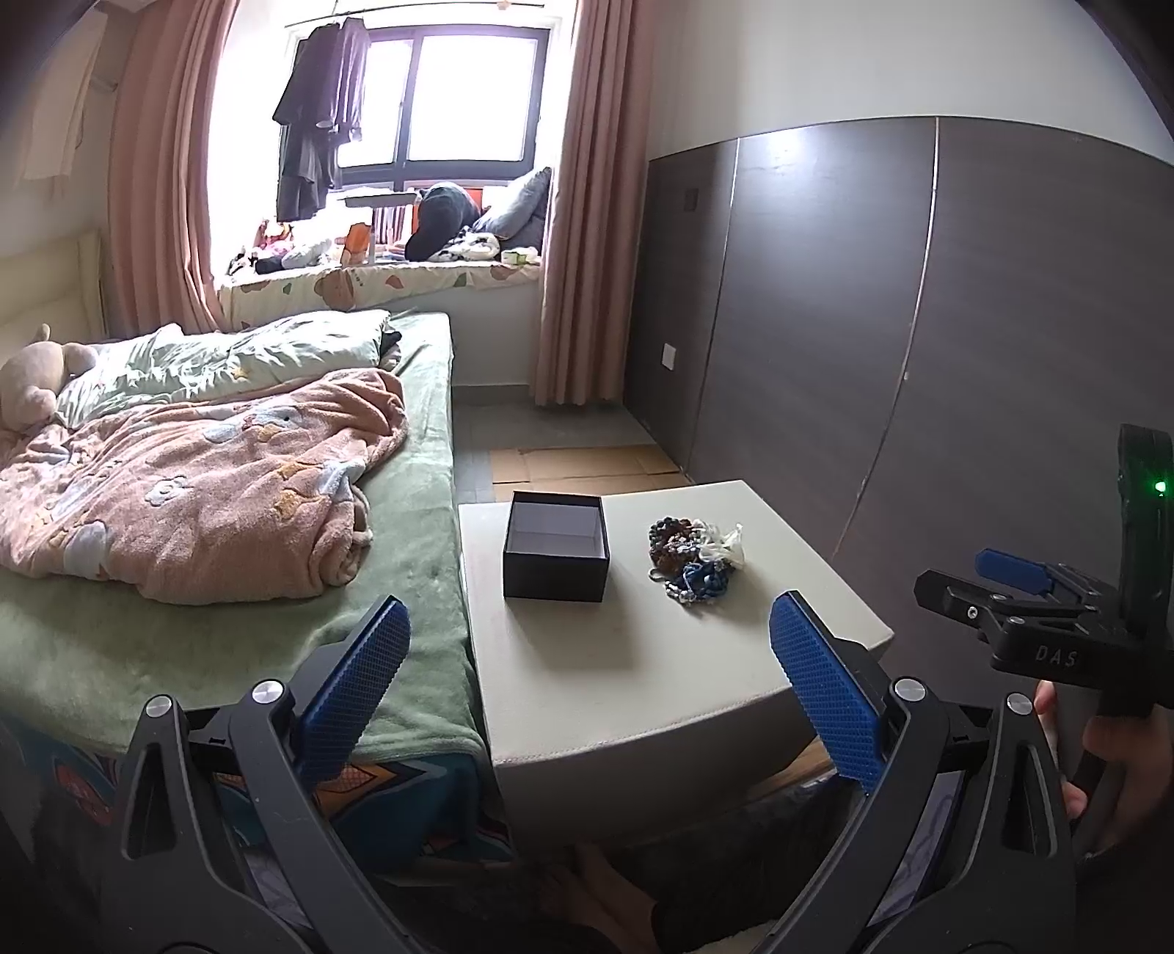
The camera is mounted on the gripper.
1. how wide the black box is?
roughly 10.6 cm
